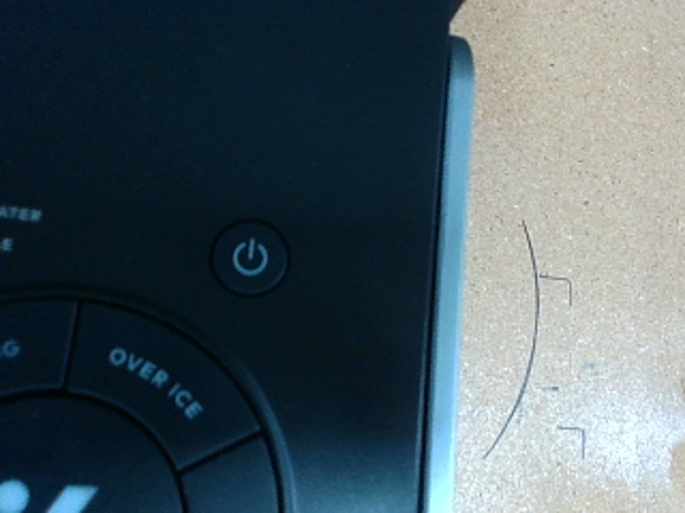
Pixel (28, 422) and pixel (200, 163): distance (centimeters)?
About 4.5 centimeters
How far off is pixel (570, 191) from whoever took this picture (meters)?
About 0.461 meters
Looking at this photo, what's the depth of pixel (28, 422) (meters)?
About 0.092 meters
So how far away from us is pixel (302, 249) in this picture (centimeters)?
About 10.5 centimeters
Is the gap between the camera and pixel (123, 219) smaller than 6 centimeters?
Nope
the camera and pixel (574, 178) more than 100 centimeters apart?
Nope
